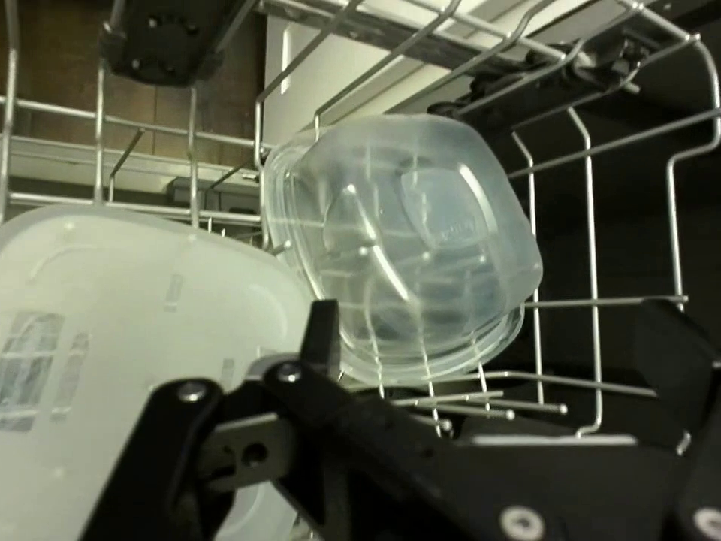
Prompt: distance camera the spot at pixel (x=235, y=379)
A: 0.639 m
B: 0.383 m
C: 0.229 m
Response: C

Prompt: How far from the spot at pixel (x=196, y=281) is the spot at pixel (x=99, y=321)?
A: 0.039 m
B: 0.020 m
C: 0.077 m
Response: A

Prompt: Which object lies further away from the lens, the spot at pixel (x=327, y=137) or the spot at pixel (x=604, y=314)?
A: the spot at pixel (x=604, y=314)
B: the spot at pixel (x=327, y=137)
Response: A

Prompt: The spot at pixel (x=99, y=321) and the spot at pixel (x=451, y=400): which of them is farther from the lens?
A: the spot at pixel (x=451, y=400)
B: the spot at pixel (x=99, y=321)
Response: A

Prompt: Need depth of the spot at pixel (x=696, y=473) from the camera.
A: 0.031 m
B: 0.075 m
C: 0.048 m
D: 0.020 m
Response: B

